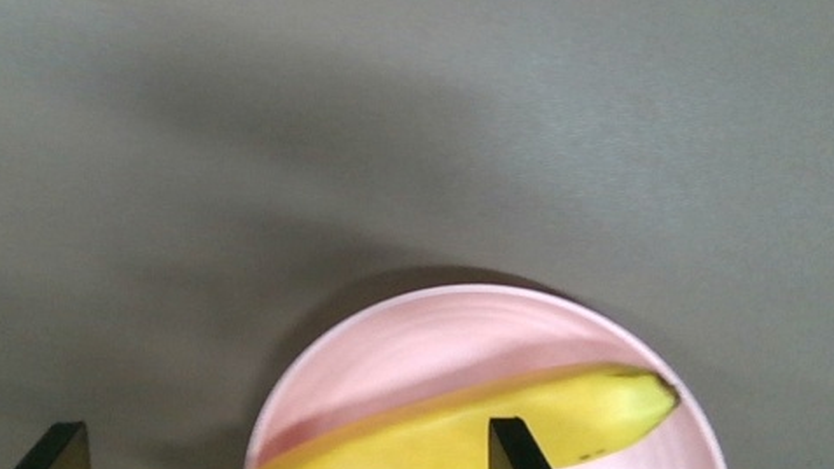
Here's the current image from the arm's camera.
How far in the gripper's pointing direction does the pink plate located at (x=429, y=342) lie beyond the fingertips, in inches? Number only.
4.9

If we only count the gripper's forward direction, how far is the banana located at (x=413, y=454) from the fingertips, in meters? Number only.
0.092

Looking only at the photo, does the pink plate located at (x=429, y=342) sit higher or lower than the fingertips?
higher

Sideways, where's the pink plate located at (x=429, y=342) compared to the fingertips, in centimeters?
right: 5.3

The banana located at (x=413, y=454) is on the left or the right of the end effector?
right

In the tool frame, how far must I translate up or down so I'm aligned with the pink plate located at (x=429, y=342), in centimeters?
down: 2.2

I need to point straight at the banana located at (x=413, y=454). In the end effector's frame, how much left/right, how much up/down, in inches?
right: 1.7, down: 2.2

